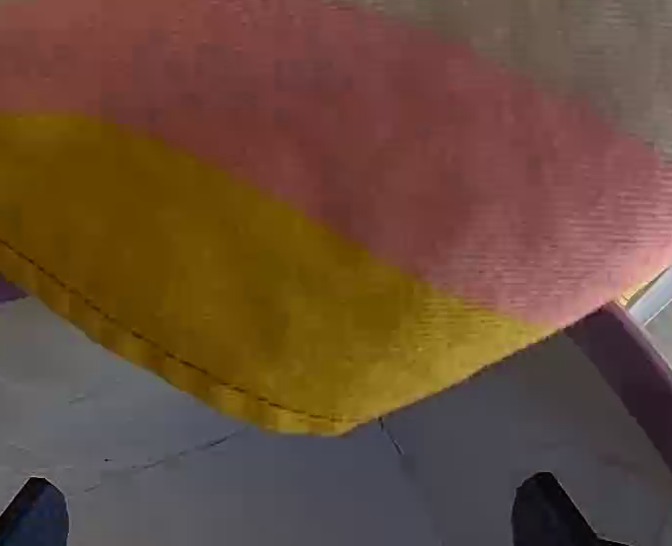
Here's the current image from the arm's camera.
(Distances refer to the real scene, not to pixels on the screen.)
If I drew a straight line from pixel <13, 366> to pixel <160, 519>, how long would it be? Estimated: 76 millimetres.
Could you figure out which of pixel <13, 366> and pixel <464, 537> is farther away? pixel <464, 537>
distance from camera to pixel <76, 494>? 168 millimetres.
